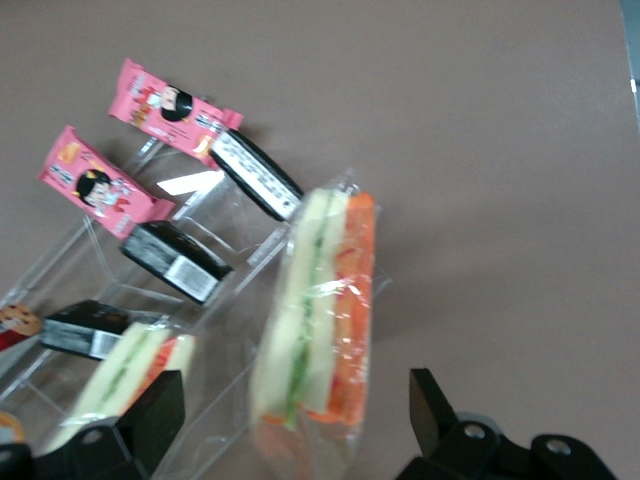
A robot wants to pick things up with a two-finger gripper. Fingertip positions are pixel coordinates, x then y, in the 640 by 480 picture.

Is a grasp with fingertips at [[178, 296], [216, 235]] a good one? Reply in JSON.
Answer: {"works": true}

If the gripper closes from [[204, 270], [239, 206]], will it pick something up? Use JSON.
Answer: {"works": false, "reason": "finger_hits_object"}

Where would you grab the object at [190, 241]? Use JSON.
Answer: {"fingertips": [[149, 215], [222, 302]]}

